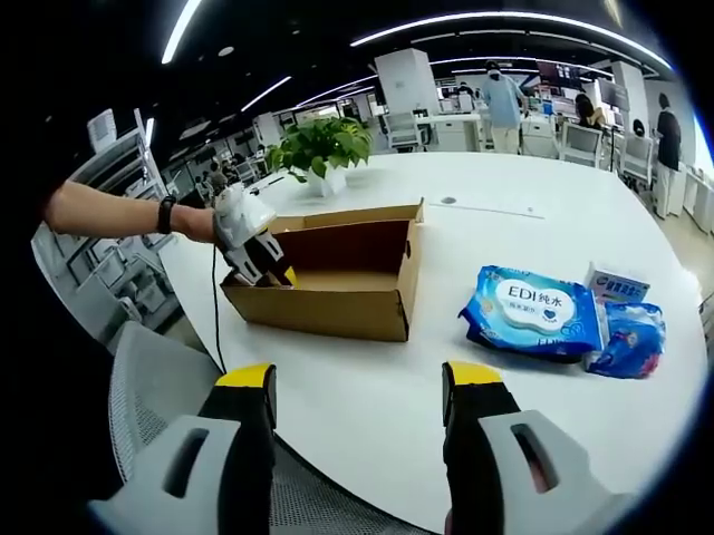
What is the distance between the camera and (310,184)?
83.1 centimetres

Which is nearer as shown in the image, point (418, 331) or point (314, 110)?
point (418, 331)

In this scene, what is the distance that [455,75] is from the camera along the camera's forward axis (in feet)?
13.277

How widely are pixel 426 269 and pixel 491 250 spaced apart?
0.127 meters

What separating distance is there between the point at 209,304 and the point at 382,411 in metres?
0.462

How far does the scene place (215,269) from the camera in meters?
0.618

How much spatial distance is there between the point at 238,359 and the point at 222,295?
224 millimetres

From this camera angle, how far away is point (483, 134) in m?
2.361

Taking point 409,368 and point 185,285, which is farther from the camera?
point 185,285

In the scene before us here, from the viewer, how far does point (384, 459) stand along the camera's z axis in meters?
0.169

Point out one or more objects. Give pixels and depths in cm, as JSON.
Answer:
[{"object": "white bench", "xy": [491, 234], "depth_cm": 40.3}]

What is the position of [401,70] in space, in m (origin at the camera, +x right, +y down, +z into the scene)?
(0.980, -4.382, 3.948)

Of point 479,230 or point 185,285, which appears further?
point 185,285

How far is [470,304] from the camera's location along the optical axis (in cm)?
23.8

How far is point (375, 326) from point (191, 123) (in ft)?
21.216

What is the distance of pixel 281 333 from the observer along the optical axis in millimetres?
347

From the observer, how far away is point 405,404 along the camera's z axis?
0.707 feet

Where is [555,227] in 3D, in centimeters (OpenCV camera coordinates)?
(41.1, -7.4, 36.0)
